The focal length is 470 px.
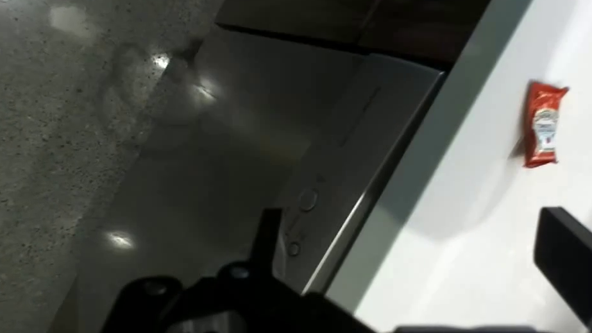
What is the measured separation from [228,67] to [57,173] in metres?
0.505

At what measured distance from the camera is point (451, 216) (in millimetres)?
347

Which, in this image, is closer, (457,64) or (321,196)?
(457,64)

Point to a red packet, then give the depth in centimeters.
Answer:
[542, 124], 34.7 centimeters

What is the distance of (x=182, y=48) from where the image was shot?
106.2 centimetres

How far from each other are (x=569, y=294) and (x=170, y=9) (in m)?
1.028

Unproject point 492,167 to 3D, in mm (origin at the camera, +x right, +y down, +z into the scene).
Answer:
(149, 1, 349)

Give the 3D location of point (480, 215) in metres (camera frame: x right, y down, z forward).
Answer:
(0.143, 0.038, 0.358)

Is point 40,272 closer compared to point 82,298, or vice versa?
point 82,298

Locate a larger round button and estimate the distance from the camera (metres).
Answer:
[308,199], 0.408 metres

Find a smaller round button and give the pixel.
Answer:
(293,248)

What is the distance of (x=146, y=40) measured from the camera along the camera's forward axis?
1029 mm

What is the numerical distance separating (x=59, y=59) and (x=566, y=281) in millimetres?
1040

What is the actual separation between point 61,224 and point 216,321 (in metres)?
1.082

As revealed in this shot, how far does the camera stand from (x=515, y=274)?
0.400 meters

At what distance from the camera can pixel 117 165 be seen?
3.550 ft

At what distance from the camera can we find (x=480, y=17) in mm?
352

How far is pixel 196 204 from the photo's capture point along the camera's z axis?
652 mm

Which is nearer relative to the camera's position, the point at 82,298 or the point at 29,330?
the point at 82,298

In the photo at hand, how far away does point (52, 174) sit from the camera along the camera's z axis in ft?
3.396
